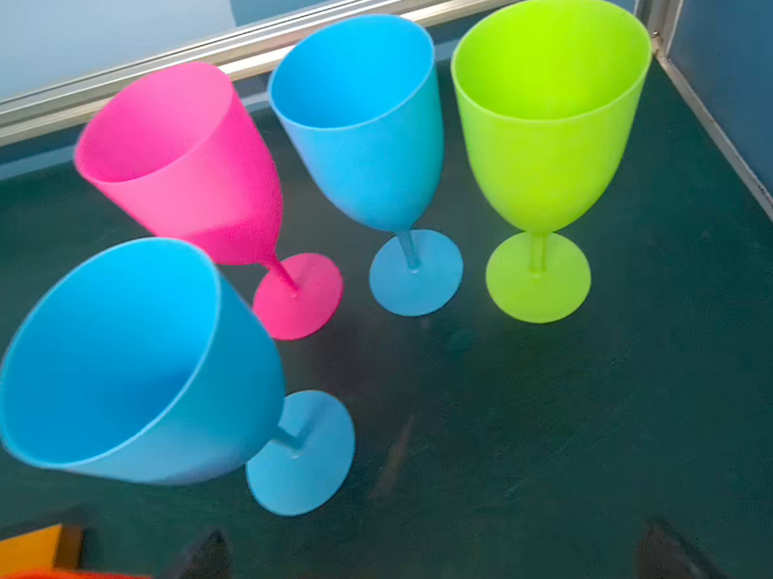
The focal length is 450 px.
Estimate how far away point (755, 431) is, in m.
0.255
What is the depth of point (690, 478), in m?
0.250
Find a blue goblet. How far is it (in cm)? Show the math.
Pixel: (356, 105)
Edge pixels: (344, 21), (383, 306)
Apparent size = √((383 - 344)² + (306 - 21)²) = 288 px
Actual size ≈ 17.9 cm
Depth = focal length · actual size / apparent size = 450 · 17.9 / 288 = 28.0 cm
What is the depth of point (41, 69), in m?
0.449
